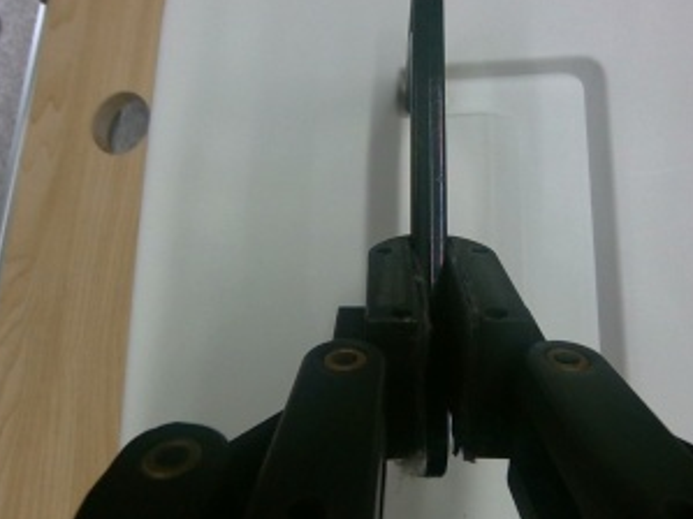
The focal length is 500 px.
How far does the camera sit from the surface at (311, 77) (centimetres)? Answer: 21.0
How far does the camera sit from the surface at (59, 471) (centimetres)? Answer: 37.0
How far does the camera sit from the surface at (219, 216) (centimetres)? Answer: 21.1
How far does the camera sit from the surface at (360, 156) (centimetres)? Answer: 20.2
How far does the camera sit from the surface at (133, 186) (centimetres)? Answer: 38.6
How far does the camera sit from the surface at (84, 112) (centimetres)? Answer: 40.7
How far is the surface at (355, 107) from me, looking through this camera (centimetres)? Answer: 20.5
